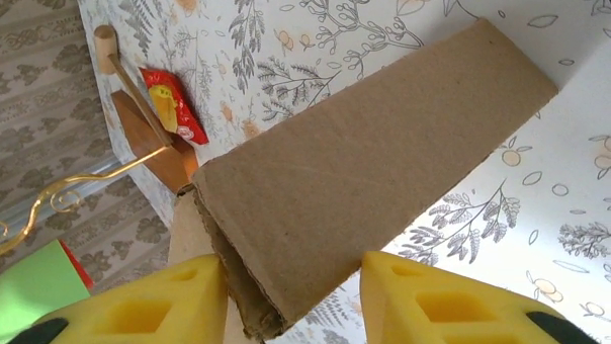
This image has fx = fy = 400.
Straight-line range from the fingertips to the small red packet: fourteen inches.
